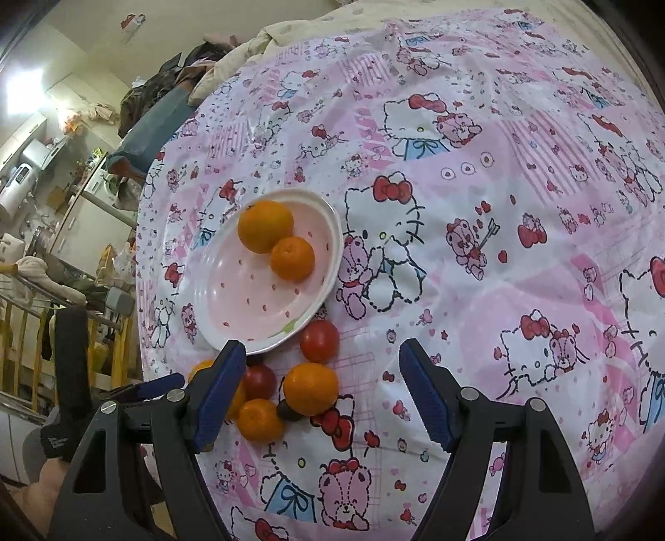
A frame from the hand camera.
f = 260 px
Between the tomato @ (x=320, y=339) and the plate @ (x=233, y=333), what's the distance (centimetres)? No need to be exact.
11
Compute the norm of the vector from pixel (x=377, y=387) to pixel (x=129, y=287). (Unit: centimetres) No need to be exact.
217
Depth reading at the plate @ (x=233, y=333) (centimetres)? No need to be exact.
26
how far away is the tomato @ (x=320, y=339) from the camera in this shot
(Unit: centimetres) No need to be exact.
20
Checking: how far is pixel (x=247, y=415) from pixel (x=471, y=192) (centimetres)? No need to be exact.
27
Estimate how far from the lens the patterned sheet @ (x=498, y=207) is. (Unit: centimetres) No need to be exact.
18
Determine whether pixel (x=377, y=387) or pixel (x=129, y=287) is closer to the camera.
pixel (x=377, y=387)
